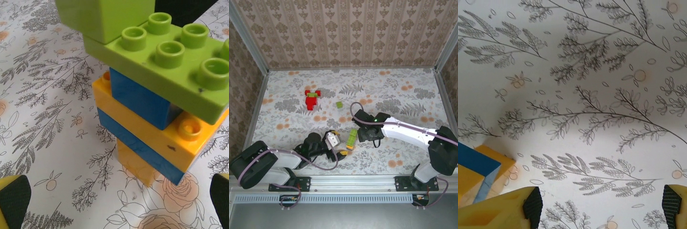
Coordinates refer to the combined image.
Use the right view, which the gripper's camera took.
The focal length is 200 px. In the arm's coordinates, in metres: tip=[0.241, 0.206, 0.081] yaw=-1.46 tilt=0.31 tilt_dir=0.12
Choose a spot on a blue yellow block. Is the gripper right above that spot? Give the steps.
Blue yellow block: pixel (463, 165)
Going straight down, the gripper lands at: (601, 152)
Gap right in the picture: about -0.083 m
Gap up in the picture: about 0.007 m (measured parallel to the ground, though from here the point appears below the landing spot)
Picture right, in the arm's axes = (cos(yaw), sin(yaw)) = (cos(-1.46), sin(-1.46)) = (0.111, -0.994)
Picture up, in the arm's axes = (-sin(yaw), cos(yaw)) = (0.994, 0.111)
Move = gap right * picture right + gap up * picture up = -0.083 * (0.111, -0.994) + 0.007 * (0.994, 0.111) = (-0.002, 0.083) m
Goal = tip + move = (0.241, 0.206) + (-0.002, 0.083) = (0.239, 0.289) m
Length of the move = sqrt((-0.002)^2 + 0.083^2) = 0.083 m
Lined up (within 0.02 m)? 0.083 >= 0.02, so no
